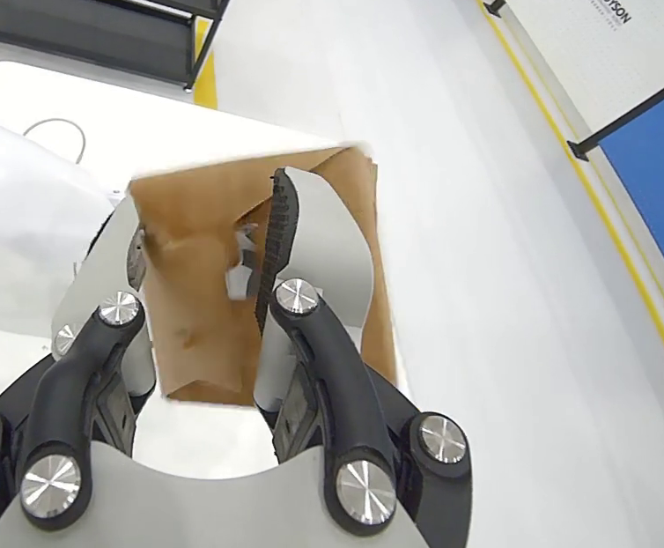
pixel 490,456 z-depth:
1.49 m
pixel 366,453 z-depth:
0.07 m
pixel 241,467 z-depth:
0.46 m
